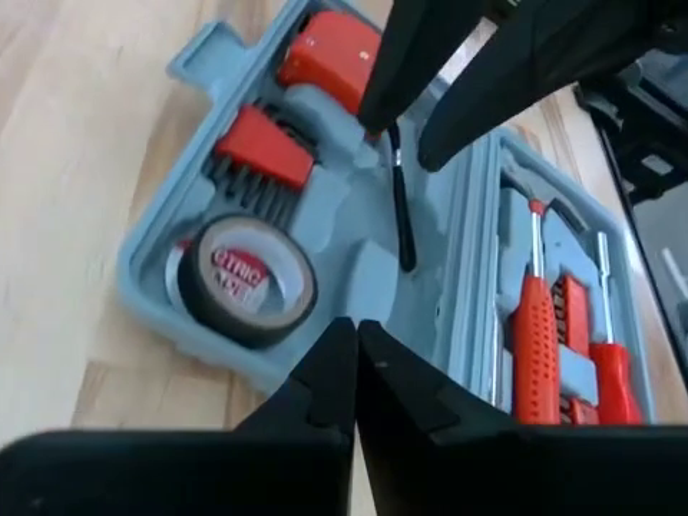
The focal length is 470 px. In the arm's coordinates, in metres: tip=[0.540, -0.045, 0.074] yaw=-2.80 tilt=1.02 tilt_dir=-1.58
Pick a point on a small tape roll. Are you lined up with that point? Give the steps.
Small tape roll: at (244, 280)
Where the gripper would land, going straight down: (244, 418)
Gap right in the picture ~ -0.014 m
Gap up in the picture ~ 0.038 m
Picture right, in the arm's axes = (cos(yaw), sin(yaw)) = (cos(-2.80), sin(-2.80)) = (-0.942, -0.335)
Picture up, in the arm's axes = (-sin(yaw), cos(yaw)) = (0.335, -0.942)
Move = gap right * picture right + gap up * picture up = -0.014 * (-0.942, -0.335) + 0.038 * (0.335, -0.942) = (0.026, -0.031) m
New position = tip + move = (0.540, -0.045) + (0.026, -0.031) = (0.566, -0.076) m
Distance to move = sqrt(0.026**2 + (-0.031)**2) = 0.040 m
Lined up (within 0.02 m)? 0.040 >= 0.02, so no
